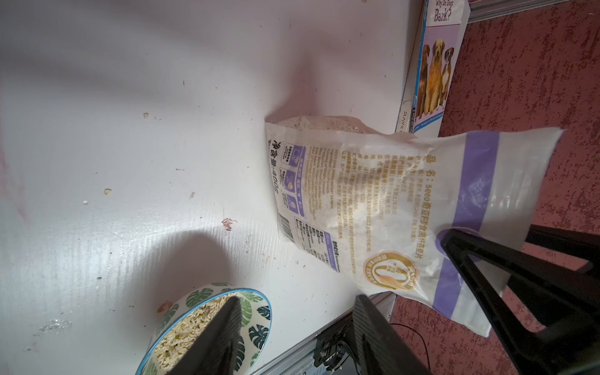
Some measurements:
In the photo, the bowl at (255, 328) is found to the left of the gripper.
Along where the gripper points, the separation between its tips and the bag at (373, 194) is 2.8 inches.
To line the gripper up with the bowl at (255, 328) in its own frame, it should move 1.9 inches to the left and 5.9 inches down.
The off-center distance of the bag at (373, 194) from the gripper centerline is 2.2 inches to the right.
